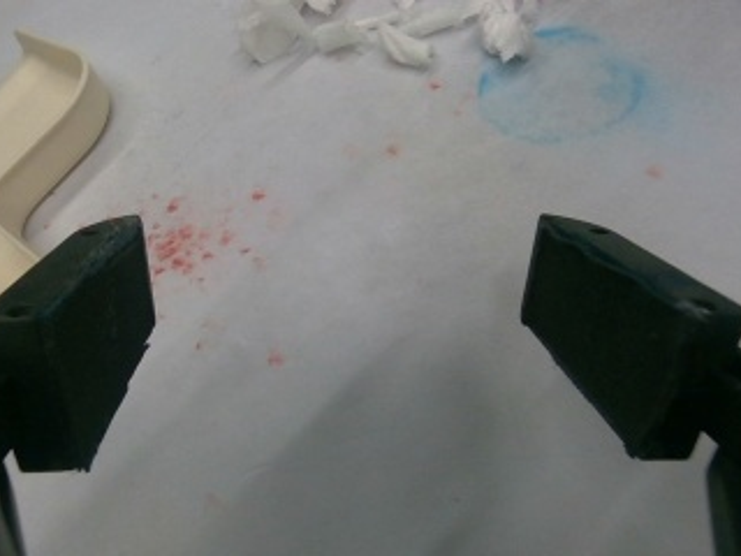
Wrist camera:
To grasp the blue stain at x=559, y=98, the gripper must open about 4.2 centimeters.
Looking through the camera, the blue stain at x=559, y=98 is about 15.0 centimeters away.
